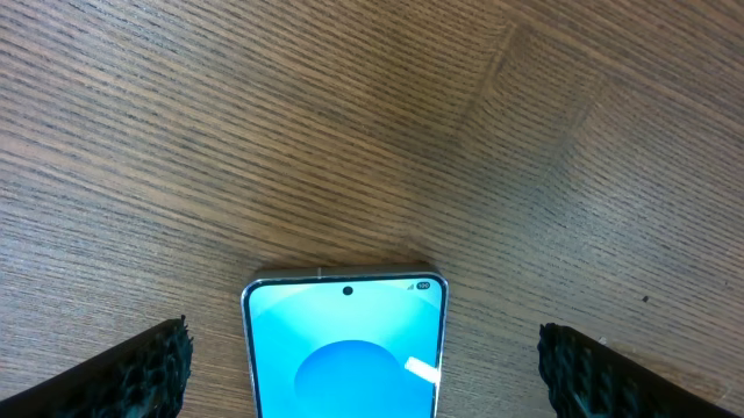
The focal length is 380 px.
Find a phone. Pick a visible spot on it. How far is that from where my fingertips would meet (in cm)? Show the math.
Where the fingertips would meet: at (368, 343), depth ~ 9.5 cm
Phone: at (344, 323), depth ~ 13.1 cm
Ahead = object depth - fingertip depth = 13.1 - 9.5 = 3.6 cm
Right of the fingertips ~ -0.9 cm
Down from the fingertips ~ 0.6 cm
Total distance = sqrt(ahead**2 + right**2 + down**2) = sqrt(3.6**2 + (-0.9)**2 + 0.6**2) = 3.8 cm
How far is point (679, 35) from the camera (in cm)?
12.3
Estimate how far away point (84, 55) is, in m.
0.101
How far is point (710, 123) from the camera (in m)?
0.135
